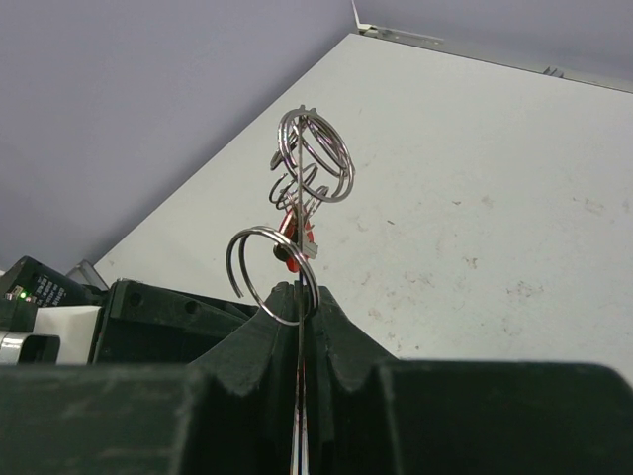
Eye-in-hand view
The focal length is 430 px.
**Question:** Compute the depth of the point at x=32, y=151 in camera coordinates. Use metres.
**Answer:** 0.612 metres.

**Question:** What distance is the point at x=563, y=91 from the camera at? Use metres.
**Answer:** 0.643 metres.

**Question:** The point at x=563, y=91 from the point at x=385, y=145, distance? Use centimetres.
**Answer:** 27.4 centimetres.

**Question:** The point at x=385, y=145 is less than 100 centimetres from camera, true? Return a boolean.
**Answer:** True

